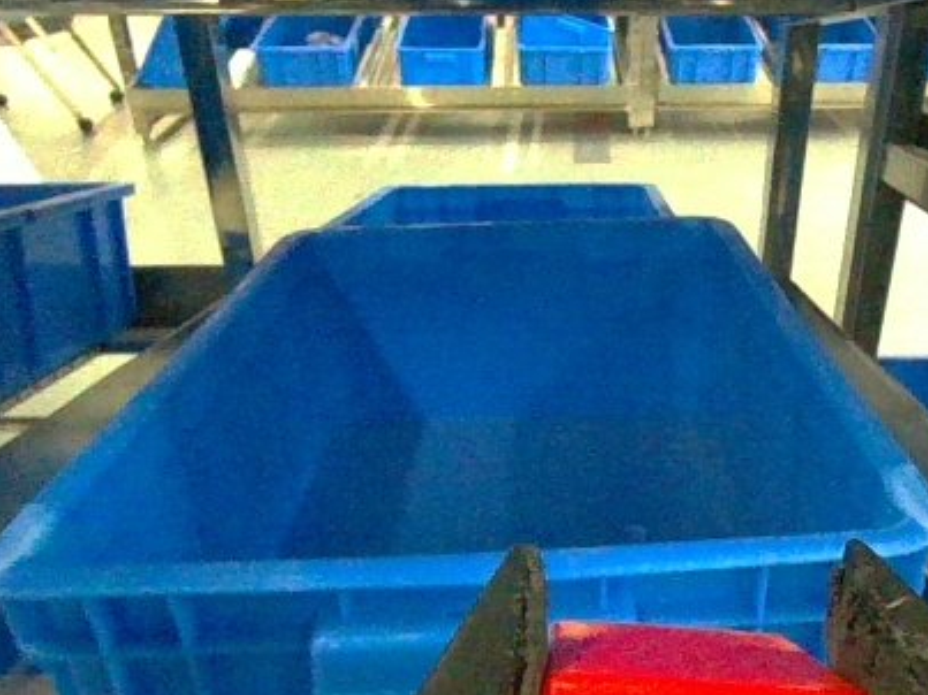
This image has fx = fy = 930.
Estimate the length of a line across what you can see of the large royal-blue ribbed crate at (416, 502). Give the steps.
Actual size ~ 36.5 cm
Edge pixels: (39, 665), (809, 333)
Apparent size = sqrt((809 - 39)**2 + (665 - 333)**2) = 839 px
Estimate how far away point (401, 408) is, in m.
0.732
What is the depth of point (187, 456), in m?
0.442
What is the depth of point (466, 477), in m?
0.672
